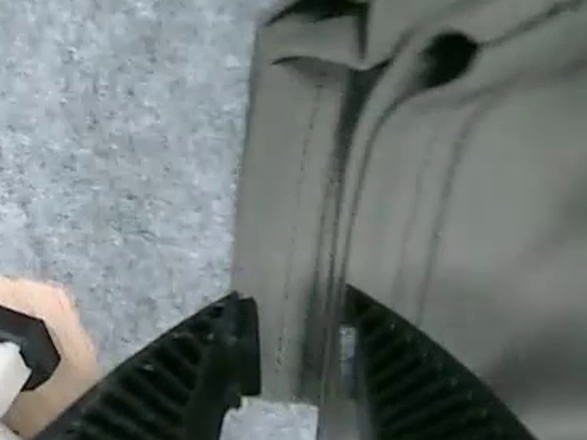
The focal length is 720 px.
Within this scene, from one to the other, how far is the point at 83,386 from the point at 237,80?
0.091m

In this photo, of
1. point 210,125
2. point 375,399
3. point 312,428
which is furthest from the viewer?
point 312,428

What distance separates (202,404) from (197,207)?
0.154ft

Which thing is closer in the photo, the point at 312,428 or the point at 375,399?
the point at 375,399

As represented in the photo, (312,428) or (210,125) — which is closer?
(210,125)

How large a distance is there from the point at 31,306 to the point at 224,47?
7.8cm

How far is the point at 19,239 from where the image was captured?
15.4 cm

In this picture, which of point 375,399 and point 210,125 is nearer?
point 375,399

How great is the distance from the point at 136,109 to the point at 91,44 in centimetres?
1.4

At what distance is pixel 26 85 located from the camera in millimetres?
134

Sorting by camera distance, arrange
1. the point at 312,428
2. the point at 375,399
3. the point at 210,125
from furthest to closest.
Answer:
the point at 312,428, the point at 210,125, the point at 375,399

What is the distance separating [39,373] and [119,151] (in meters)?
0.061

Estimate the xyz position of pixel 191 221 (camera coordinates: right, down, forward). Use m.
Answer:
(-0.021, 0.000, 0.146)

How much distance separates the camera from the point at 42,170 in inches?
5.67

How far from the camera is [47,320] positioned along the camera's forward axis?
0.166 meters

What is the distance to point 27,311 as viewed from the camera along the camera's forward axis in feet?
0.542

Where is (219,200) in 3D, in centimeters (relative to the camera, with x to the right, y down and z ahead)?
(-1.4, -0.4, 14.2)

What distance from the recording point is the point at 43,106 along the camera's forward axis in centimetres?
13.6

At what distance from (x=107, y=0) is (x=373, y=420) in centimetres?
8.1

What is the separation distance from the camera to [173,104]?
0.434 ft

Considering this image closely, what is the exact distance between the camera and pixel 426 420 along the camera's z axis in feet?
0.319

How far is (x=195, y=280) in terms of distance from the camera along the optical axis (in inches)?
6.08

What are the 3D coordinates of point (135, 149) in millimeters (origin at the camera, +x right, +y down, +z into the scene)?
(-30, -13, 139)
